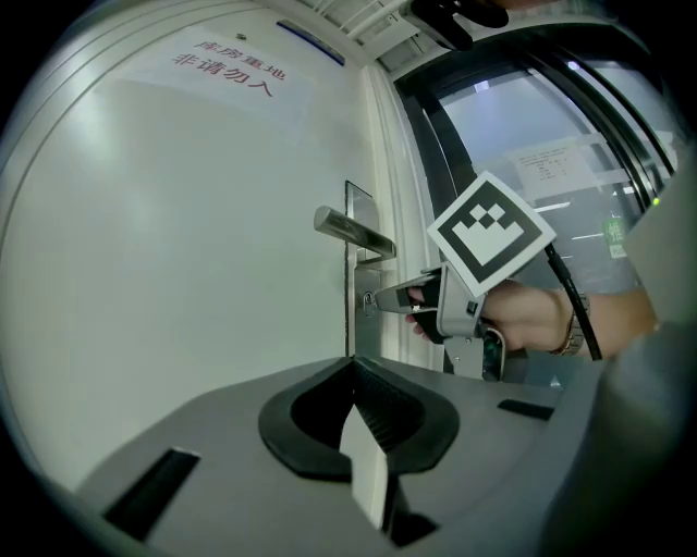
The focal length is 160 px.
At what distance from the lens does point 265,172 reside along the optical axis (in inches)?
6.14

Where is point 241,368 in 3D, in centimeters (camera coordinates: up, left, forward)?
(-8.3, 9.6, 12.2)

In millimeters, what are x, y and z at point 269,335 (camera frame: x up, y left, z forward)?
(-57, 76, 146)

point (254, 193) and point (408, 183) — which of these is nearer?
point (254, 193)

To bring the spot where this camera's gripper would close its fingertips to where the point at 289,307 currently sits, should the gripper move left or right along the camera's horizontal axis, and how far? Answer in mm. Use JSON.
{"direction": "left", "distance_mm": 69}

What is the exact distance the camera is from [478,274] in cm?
8.2

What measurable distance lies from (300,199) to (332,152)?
125 millimetres

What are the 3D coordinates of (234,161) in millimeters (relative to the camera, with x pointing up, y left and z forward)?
(122, 119, 132)

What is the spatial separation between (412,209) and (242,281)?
1.091ft

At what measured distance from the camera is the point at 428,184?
55.0cm

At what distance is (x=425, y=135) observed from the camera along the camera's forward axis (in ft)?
1.957

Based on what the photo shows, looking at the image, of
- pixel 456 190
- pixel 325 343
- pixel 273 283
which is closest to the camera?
pixel 273 283

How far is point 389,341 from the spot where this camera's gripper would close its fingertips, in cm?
16.4

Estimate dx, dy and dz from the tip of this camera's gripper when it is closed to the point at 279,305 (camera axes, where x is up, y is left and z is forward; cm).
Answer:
(2.5, 7.7, 4.7)

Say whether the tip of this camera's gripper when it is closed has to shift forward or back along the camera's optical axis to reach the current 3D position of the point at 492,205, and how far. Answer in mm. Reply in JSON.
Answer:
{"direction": "back", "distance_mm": 33}

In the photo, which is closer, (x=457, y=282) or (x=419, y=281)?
(x=457, y=282)

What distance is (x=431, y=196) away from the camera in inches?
21.35

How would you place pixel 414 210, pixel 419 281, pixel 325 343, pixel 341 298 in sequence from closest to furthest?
1. pixel 419 281
2. pixel 325 343
3. pixel 341 298
4. pixel 414 210

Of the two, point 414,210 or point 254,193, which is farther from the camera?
point 414,210

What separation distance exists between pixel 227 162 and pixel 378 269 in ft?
0.788

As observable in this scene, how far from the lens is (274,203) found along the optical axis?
163 millimetres

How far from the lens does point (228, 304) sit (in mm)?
124

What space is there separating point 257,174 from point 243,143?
0.046m

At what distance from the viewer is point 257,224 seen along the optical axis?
0.488ft

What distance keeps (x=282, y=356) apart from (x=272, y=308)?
50mm

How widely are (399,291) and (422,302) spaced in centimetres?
2.5

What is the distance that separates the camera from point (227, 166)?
126 mm
